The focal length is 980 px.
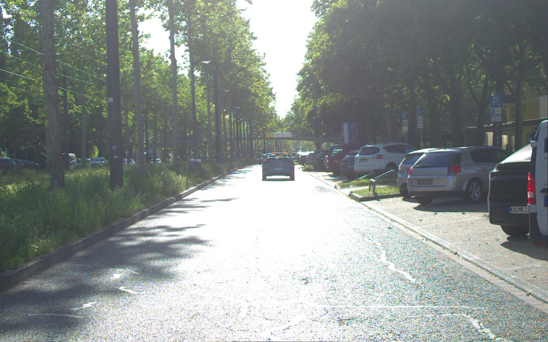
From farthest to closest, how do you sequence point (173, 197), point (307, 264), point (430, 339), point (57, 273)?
point (173, 197) > point (307, 264) > point (57, 273) > point (430, 339)

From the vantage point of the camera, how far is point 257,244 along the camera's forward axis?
15929mm

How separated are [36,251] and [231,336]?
4918mm

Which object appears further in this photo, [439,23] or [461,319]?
[439,23]

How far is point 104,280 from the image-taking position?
1162 cm

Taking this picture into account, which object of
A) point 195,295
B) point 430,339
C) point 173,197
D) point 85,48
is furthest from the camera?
point 85,48

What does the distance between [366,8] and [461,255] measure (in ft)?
131

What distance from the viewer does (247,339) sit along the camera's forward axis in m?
7.92

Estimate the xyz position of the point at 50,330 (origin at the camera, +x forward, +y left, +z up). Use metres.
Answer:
(8.36, 1.90, -1.38)

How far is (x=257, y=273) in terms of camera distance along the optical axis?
1220cm

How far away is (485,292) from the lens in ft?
34.5

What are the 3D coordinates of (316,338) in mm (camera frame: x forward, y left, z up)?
(7964, -362, -1386)

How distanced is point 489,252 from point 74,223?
647 cm

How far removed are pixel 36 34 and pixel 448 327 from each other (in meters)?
60.6

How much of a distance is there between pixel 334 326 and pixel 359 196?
23.5m

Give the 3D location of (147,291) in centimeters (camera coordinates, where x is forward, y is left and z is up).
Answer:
(1078, 137, -135)

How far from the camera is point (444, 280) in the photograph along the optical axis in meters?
11.6

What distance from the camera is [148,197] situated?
22959 millimetres

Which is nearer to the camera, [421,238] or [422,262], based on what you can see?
[422,262]

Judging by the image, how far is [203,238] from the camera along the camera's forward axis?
17100 millimetres

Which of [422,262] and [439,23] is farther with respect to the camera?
[439,23]

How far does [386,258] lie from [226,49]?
219ft

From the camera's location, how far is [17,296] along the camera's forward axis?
34.0ft
